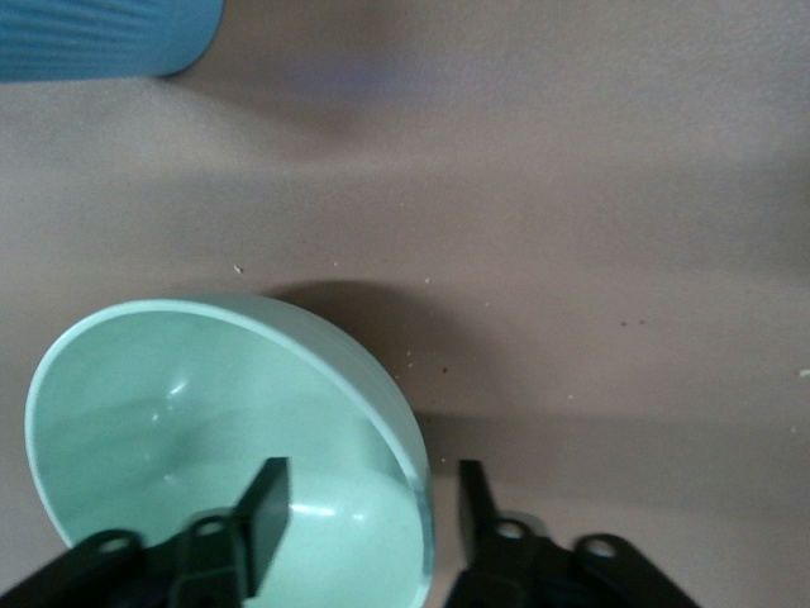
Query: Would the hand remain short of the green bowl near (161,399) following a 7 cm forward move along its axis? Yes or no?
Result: no
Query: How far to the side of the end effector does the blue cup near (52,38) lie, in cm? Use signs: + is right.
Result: -6.4
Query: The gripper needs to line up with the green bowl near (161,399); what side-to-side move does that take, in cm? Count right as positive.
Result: -8.6
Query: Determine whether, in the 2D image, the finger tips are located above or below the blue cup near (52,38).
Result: below
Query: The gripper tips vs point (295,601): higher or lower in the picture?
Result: higher
